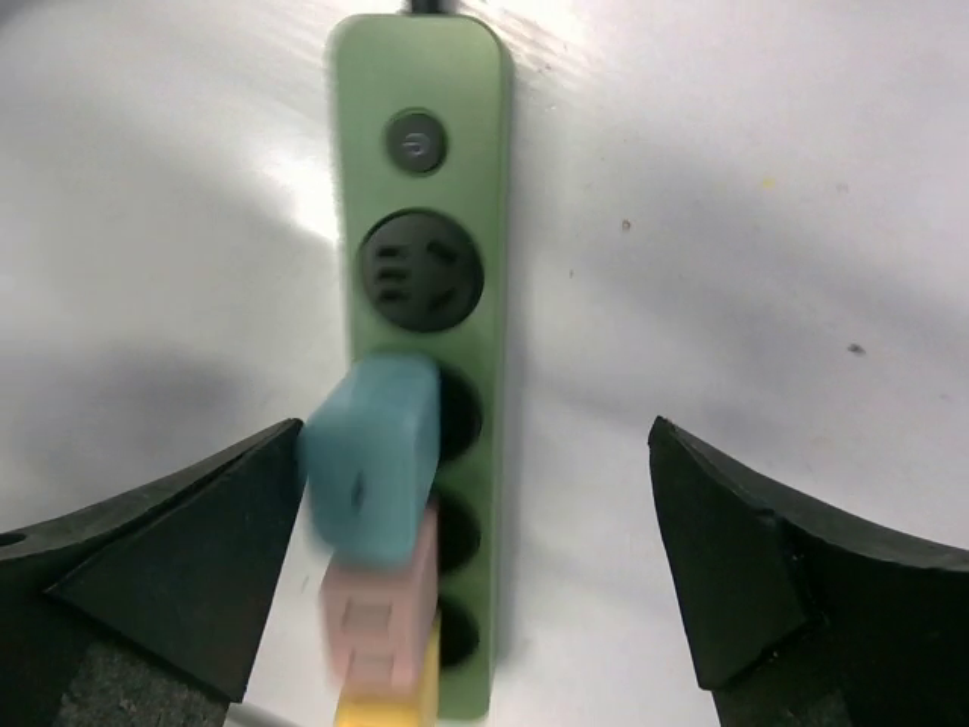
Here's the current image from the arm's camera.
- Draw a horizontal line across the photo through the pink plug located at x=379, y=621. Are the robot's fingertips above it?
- yes
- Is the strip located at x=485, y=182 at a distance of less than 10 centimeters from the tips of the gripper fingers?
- yes
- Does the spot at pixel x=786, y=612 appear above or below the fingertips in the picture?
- below
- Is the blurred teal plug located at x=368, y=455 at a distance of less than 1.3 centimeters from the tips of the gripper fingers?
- no
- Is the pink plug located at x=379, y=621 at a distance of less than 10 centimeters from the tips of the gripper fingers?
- yes
